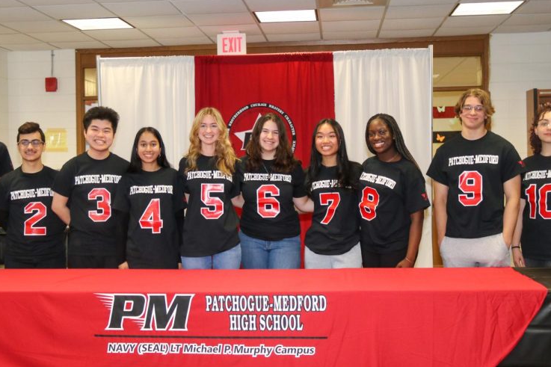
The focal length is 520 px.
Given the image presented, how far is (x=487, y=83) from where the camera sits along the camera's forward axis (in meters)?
7.19

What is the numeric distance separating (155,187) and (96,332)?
43.0 inches

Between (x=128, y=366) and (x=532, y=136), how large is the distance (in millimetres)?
2719

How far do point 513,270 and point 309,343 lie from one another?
3.45 feet

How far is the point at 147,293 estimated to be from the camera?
6.68 ft

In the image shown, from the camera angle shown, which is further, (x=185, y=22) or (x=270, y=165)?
(x=185, y=22)

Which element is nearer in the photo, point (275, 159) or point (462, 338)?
point (462, 338)

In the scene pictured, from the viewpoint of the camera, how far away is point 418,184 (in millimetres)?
2949

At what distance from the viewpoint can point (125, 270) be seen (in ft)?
8.08

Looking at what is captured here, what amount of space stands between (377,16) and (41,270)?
196 inches

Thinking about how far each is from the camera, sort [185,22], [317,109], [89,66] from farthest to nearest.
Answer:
1. [89,66]
2. [185,22]
3. [317,109]

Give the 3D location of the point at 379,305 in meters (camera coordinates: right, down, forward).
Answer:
(0.39, 0.46, 1.98)

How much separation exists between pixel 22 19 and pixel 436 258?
239 inches

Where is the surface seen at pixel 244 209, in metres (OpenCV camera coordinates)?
(-0.19, 0.16, 3.19)

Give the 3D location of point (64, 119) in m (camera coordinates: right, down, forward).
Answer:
(-3.22, -0.98, 7.77)

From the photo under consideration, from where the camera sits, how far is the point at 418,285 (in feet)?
6.75

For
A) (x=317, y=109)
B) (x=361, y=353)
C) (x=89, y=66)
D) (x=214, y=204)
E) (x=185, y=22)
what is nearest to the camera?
(x=361, y=353)

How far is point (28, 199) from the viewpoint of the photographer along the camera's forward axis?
3.07m

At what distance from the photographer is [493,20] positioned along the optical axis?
21.0 ft

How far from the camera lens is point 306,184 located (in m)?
3.13

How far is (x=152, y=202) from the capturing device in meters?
2.93

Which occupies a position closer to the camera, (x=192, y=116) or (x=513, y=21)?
(x=192, y=116)

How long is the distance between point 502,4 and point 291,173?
4.09 metres
